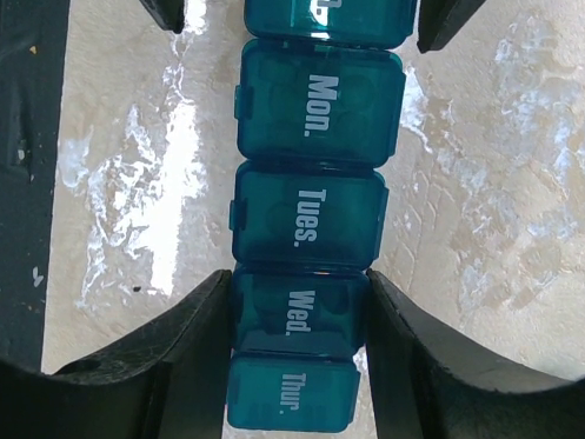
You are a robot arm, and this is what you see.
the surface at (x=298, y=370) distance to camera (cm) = 14
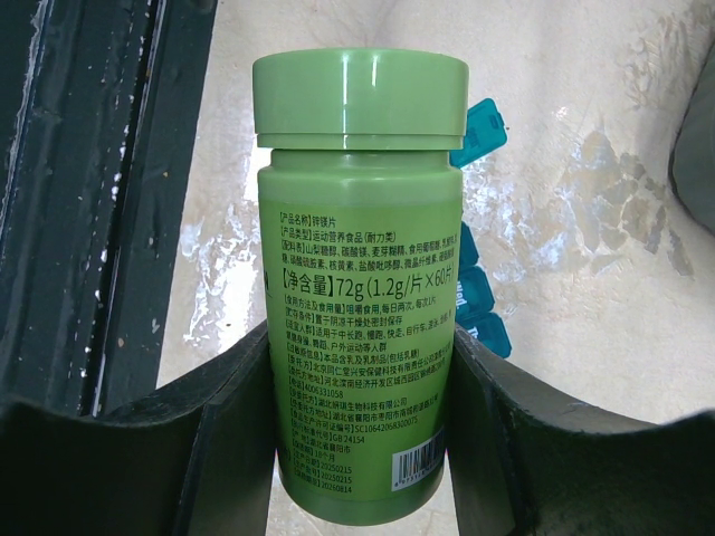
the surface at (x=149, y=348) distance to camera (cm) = 28
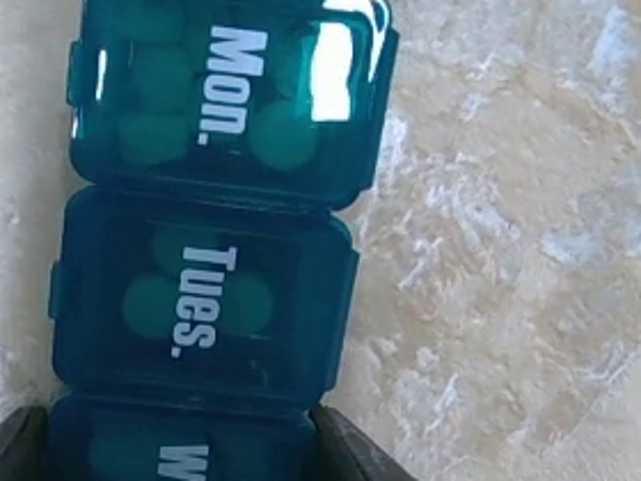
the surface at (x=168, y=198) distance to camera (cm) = 12
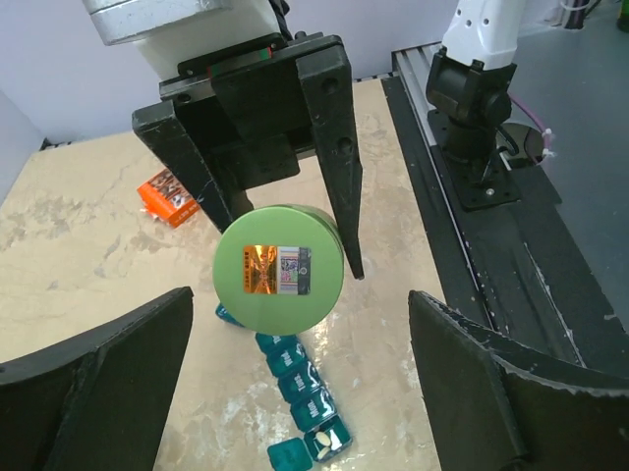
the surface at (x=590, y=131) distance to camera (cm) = 51
